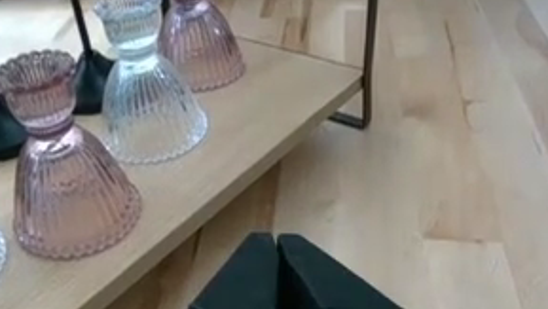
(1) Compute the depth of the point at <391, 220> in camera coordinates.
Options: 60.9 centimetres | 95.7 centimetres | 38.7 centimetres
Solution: 38.7 centimetres
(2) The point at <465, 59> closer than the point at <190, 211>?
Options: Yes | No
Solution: No
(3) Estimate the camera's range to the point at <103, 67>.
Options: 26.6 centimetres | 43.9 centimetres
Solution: 43.9 centimetres
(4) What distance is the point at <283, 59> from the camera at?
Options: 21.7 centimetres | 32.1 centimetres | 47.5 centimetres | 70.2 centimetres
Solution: 47.5 centimetres
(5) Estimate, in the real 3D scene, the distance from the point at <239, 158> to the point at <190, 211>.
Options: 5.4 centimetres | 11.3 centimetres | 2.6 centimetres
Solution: 5.4 centimetres
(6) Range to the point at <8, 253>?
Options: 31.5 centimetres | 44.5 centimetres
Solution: 31.5 centimetres
